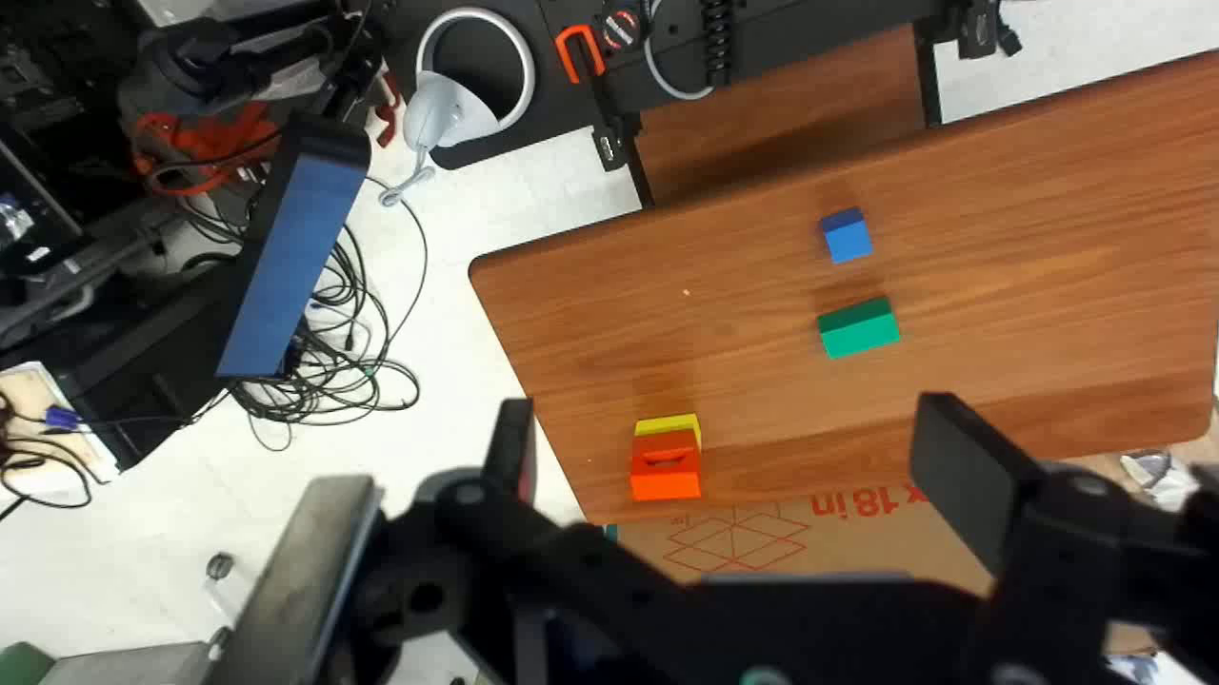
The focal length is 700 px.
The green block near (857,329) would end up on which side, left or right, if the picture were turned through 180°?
left
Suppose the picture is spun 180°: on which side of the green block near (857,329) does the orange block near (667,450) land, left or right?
right
